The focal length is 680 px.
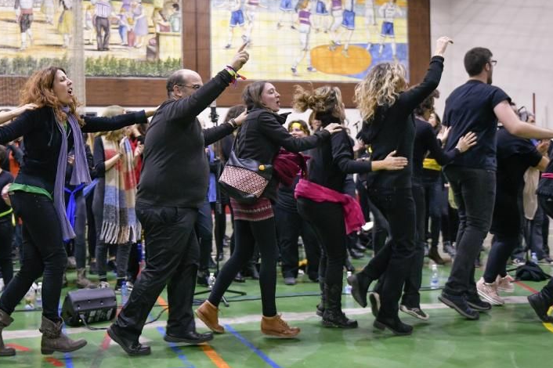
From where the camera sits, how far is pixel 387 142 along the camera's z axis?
475cm

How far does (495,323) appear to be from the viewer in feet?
17.3

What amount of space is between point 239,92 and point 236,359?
1129 centimetres

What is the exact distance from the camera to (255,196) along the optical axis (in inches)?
181

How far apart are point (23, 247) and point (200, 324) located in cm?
161

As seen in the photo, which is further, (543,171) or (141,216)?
(543,171)

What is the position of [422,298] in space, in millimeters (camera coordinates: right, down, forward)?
(1321, 1039, 6240)

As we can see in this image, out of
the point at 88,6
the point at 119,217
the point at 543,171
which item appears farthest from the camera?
the point at 88,6

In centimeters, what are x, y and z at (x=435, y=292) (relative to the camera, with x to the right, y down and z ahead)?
(150, 103, 653)

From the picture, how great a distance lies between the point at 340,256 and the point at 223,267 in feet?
2.78

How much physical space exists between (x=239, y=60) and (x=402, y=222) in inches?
64.8

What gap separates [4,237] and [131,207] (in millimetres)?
1249

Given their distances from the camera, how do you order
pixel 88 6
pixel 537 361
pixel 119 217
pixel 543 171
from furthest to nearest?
pixel 88 6, pixel 119 217, pixel 543 171, pixel 537 361

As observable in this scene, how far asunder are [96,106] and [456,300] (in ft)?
34.1

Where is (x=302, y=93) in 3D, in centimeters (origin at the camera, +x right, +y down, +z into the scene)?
(19, -66, 493)

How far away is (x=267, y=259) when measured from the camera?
15.6 feet

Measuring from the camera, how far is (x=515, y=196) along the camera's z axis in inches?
228

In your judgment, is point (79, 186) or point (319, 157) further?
point (79, 186)

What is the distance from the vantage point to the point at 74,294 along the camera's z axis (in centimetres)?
523

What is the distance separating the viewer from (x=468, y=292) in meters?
5.66

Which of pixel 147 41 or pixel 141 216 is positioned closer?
pixel 141 216

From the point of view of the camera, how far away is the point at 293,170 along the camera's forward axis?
5.26 m

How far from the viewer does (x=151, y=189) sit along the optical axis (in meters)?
4.27
